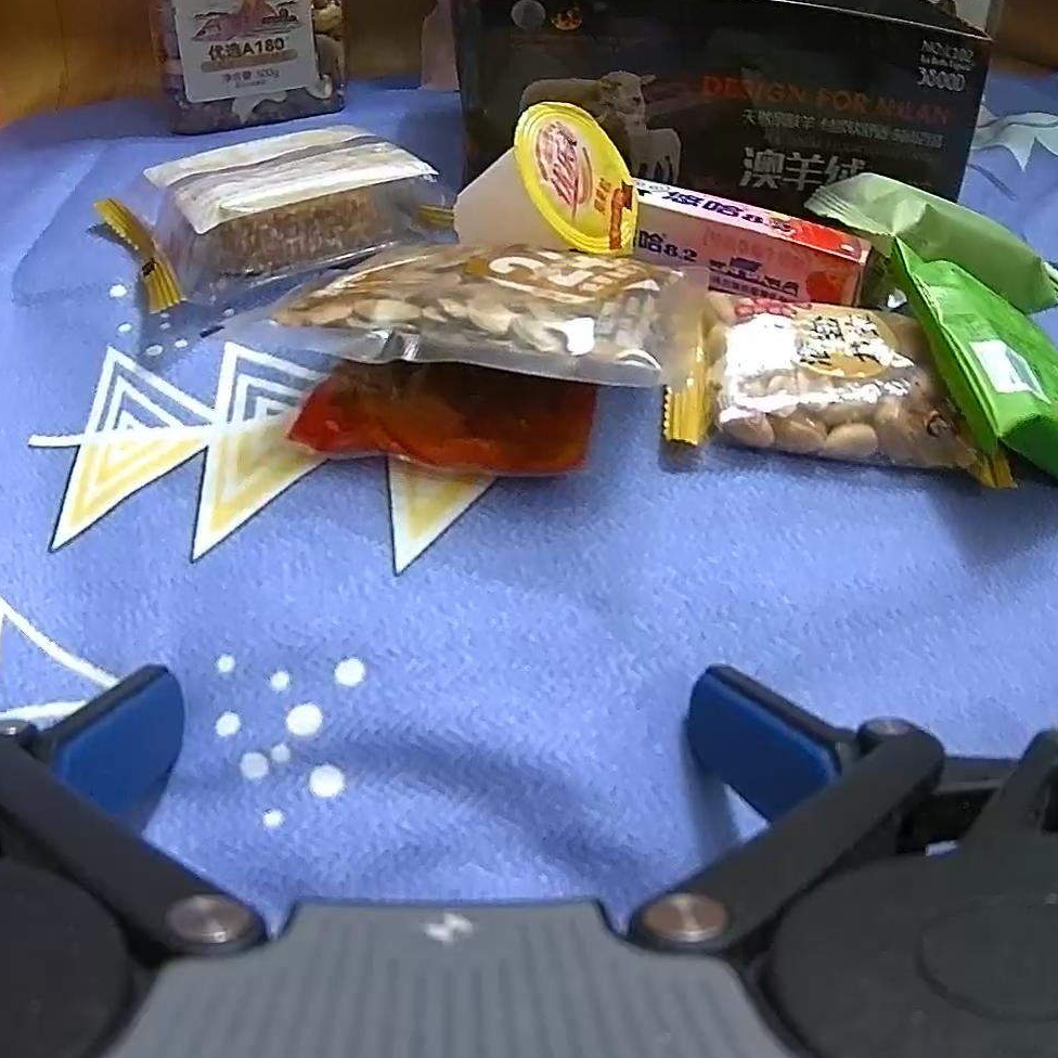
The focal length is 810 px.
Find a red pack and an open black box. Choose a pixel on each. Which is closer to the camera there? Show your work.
Red pack: at (444, 421), depth ≈ 19.1 cm
Open black box: at (732, 68), depth ≈ 23.4 cm
Comparison: 19.1 < 23.4
Answer: red pack
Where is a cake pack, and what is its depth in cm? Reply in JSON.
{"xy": [274, 209], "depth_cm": 22.5}
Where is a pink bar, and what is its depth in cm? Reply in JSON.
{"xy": [752, 247], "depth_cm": 21.5}
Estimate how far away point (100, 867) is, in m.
0.06
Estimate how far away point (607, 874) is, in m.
0.12
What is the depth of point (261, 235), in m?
0.23
